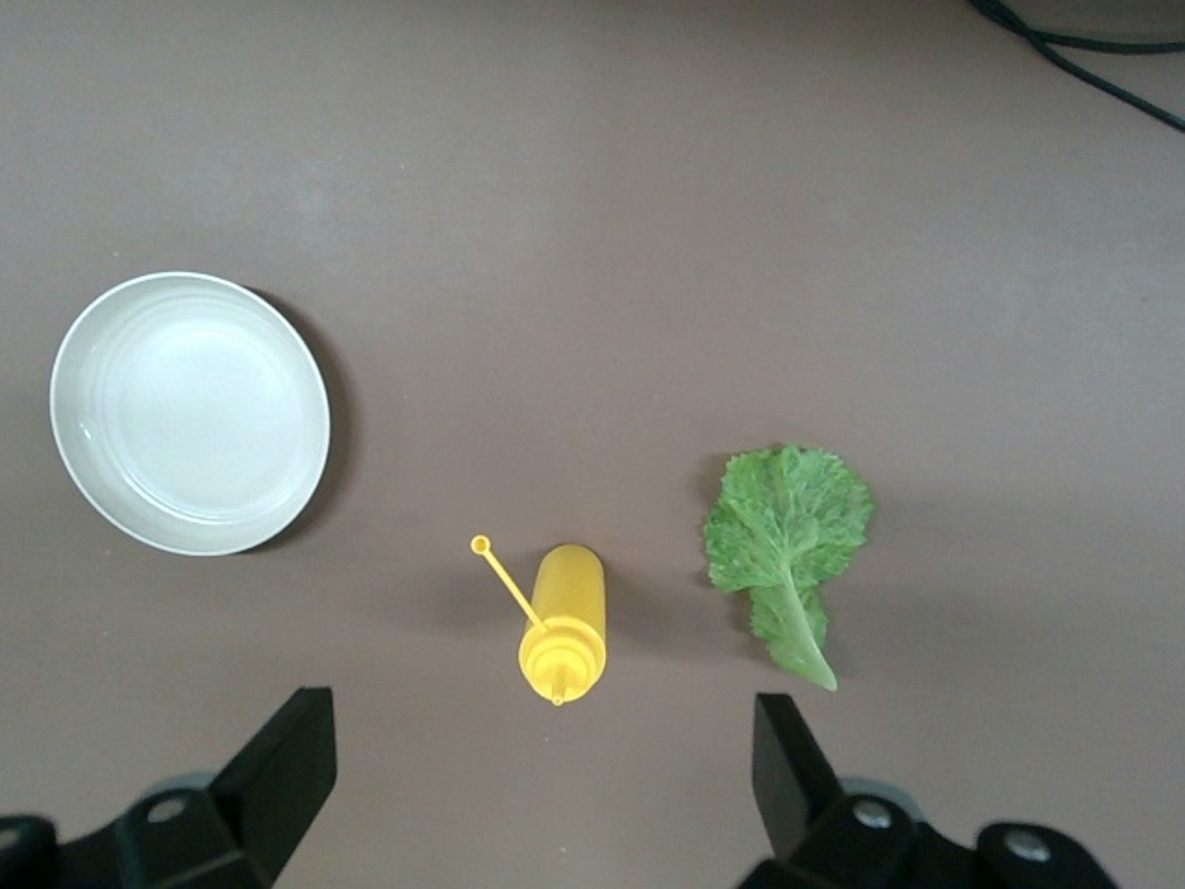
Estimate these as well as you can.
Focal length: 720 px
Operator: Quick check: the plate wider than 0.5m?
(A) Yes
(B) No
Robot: B
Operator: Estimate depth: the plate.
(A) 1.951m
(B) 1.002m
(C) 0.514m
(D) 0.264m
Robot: C
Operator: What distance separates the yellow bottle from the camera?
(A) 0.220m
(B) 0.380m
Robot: B
